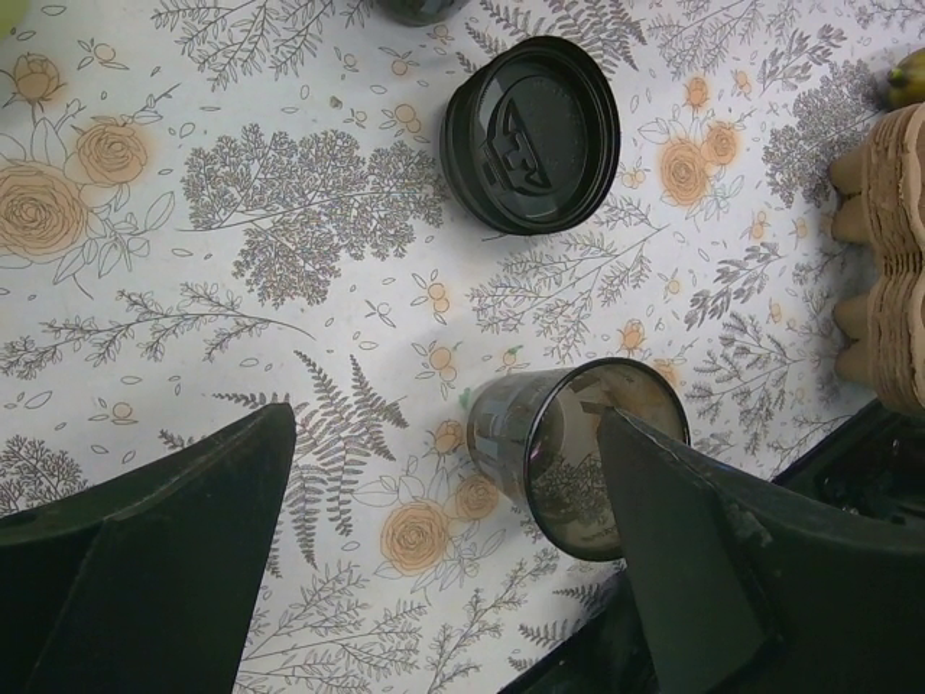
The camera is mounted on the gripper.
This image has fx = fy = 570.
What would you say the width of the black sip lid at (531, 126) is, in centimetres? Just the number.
10.0

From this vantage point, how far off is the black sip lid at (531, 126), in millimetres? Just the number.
289

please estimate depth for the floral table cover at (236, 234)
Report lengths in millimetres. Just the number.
271

